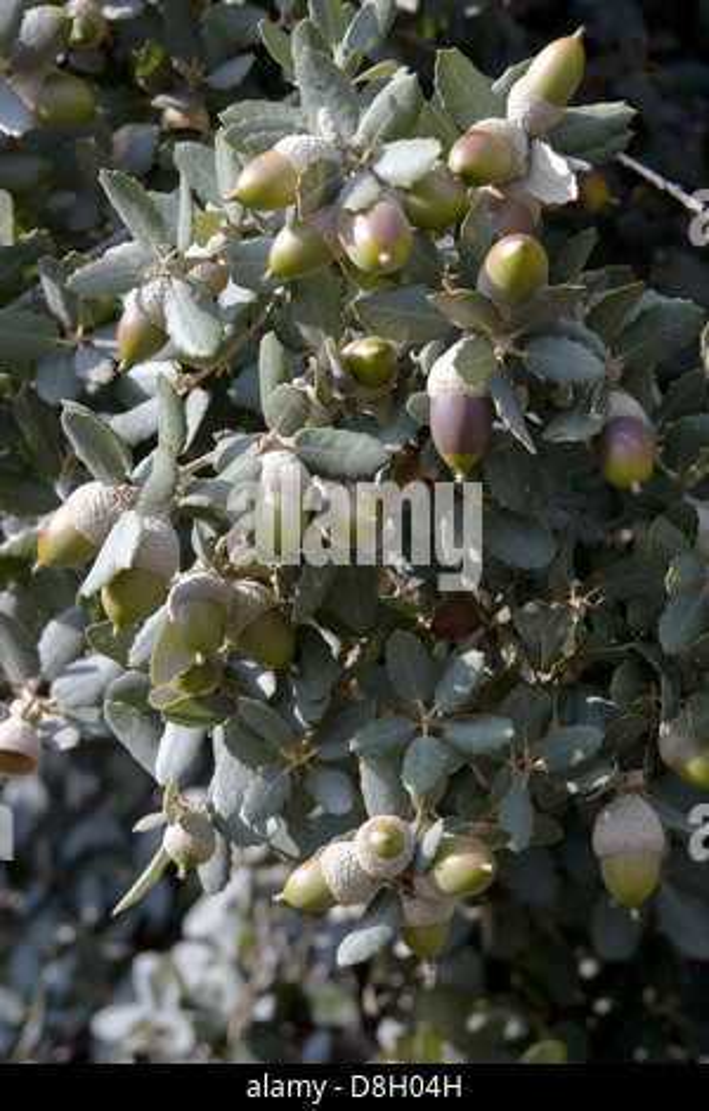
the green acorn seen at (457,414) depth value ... 557 mm
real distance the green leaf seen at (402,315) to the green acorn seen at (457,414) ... 27 mm
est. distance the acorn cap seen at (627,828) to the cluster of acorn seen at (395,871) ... 63 mm
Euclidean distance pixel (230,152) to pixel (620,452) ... 125 mm
